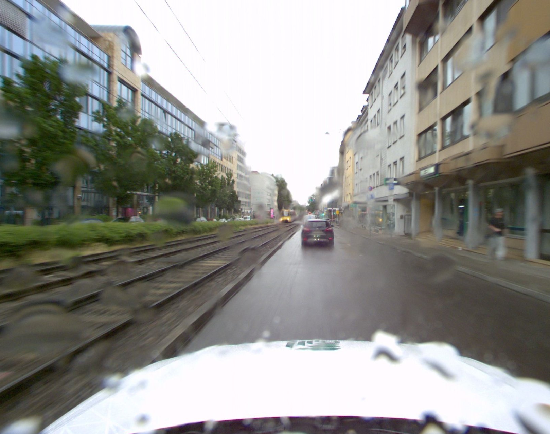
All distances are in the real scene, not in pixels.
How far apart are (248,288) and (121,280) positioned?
3.40m

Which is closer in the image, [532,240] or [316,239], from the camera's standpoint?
[532,240]

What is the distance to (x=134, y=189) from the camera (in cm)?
2981

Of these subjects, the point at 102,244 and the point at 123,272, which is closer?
the point at 123,272

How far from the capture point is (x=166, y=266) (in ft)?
32.3

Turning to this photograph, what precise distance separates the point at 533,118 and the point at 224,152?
74.1 meters

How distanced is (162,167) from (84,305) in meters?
27.3

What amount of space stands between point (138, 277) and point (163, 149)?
34.5 m

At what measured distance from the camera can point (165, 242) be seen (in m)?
18.8

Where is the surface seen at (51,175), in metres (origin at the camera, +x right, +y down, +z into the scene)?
(-13.49, -2.47, 21.66)

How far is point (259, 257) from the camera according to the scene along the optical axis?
12.2 m

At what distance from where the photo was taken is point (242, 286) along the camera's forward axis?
743 centimetres

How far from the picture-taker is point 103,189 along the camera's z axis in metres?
29.9

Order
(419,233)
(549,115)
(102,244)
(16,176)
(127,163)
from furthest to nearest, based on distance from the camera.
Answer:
(127,163), (16,176), (419,233), (102,244), (549,115)

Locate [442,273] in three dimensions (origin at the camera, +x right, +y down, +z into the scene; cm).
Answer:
(450, 149, 842)

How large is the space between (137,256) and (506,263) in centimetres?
1296

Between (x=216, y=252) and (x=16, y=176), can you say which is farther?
(x=16, y=176)

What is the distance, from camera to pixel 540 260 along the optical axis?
8.37 meters

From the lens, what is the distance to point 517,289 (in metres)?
6.11

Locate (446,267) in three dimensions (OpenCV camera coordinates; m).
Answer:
(5.10, 1.47, 9.27)

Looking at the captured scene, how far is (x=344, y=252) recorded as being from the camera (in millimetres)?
14061

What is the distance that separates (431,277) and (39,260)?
11.4m

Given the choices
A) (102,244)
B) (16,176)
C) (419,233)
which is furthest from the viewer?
(16,176)
